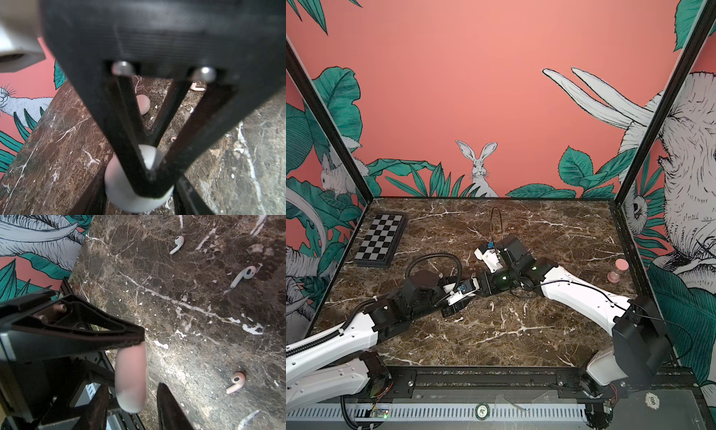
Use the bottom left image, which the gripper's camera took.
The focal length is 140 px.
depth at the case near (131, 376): 3 inches
